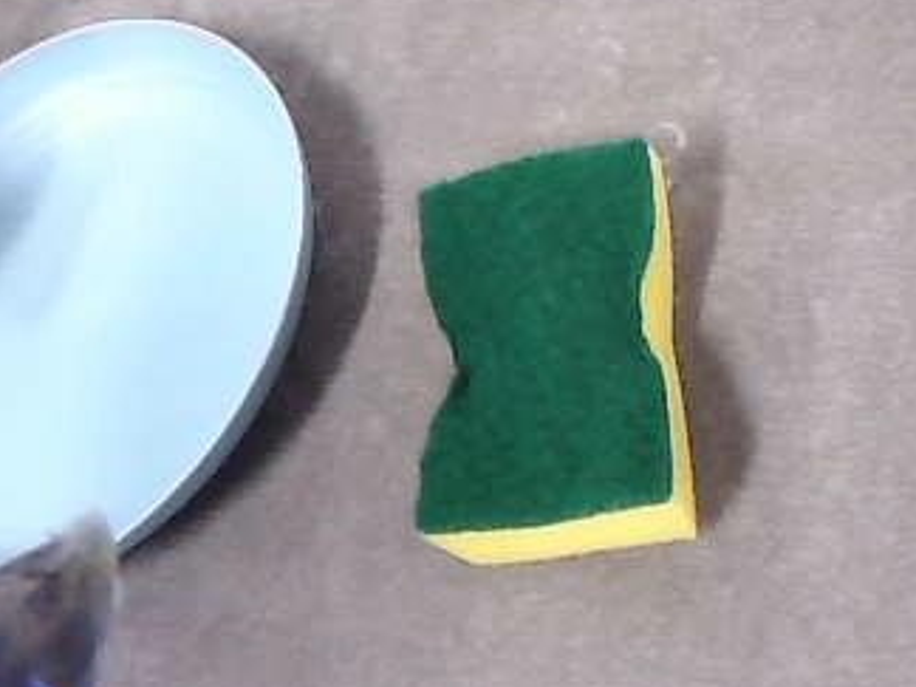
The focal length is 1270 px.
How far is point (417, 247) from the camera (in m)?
0.38
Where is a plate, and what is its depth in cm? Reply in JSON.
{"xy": [106, 204], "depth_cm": 43.2}
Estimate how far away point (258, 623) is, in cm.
35.3
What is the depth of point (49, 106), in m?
0.45
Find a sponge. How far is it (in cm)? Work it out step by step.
Location: (558, 431)
Edge pixels: (524, 160), (559, 554)
Span in the image = sqrt((559 - 524)**2 + (554 - 160)**2) = 396 px
Actual span ~ 10.2 cm
Depth = focal length * actual span / span in the image = 1270 * 10.2 / 396 = 32.7 cm
